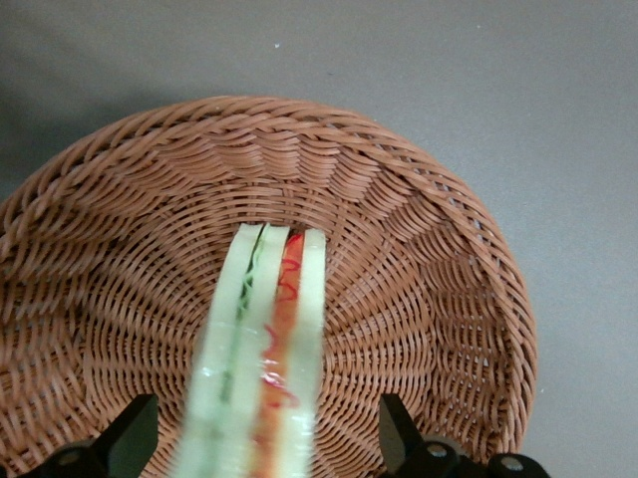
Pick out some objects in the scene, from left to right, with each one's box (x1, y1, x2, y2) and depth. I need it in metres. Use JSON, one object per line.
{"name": "brown wicker basket", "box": [0, 97, 536, 477], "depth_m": 0.207}
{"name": "wrapped sandwich", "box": [172, 225, 325, 478], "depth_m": 0.158}

